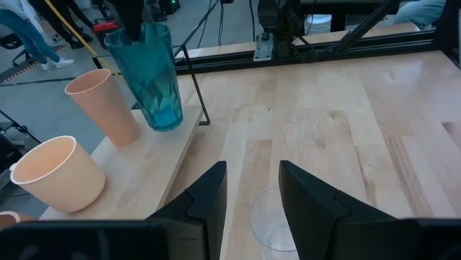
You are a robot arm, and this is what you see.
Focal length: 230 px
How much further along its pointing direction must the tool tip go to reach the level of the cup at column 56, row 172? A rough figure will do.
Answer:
6 in
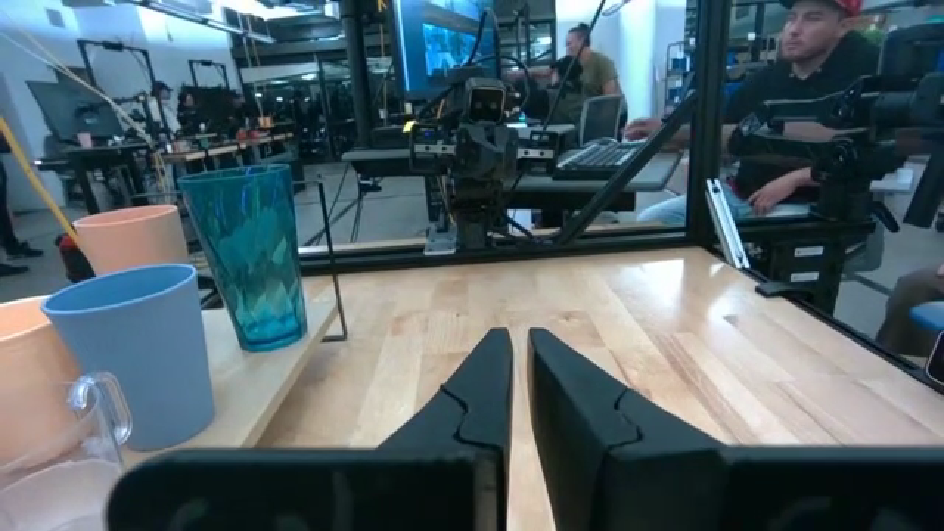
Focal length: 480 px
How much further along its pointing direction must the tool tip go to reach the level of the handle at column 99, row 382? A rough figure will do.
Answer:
4 in
